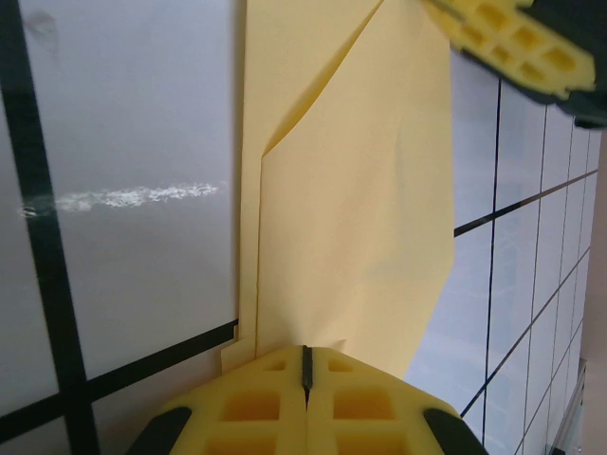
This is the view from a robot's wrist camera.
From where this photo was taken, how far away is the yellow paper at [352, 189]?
about 4 inches
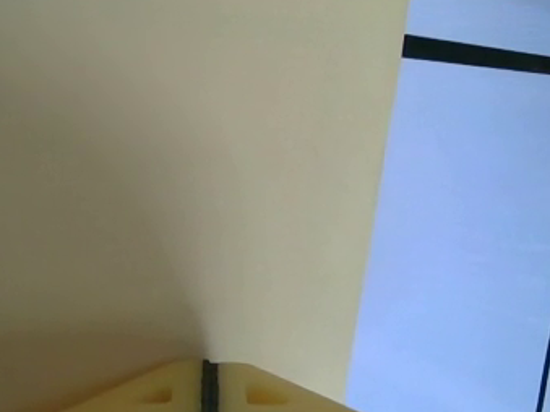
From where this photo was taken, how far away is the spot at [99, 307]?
about 3 inches
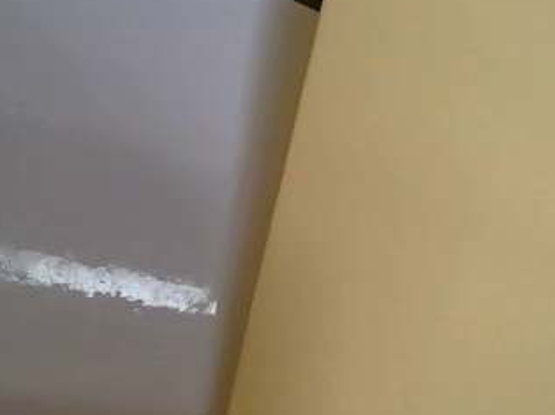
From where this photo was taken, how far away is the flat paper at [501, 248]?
about 5 inches
